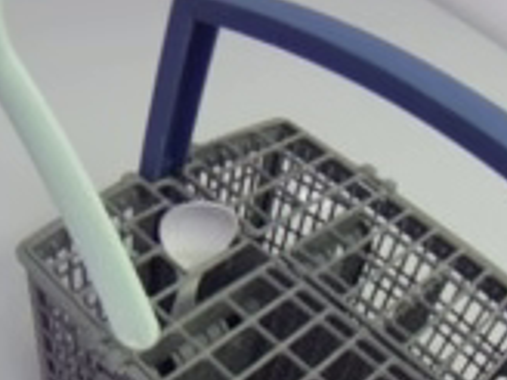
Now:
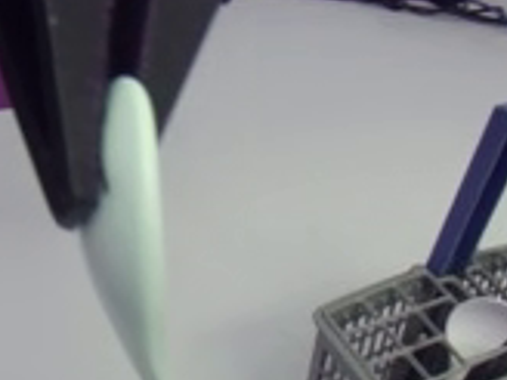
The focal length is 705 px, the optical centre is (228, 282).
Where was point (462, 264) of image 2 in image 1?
[178, 163]
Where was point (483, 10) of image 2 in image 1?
out of view
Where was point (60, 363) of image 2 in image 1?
out of view
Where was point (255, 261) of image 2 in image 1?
out of view
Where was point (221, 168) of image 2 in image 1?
out of view
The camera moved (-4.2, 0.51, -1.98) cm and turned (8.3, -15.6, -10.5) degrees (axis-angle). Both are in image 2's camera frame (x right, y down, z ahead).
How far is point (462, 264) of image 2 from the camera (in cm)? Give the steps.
Match in image 1: (178, 163)
Lens distortion: too large to triangulate
Depth ≈ 29.7 cm
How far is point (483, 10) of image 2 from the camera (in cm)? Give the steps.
Match in image 1: out of view, so can't triangulate
Depth ≈ 95.3 cm
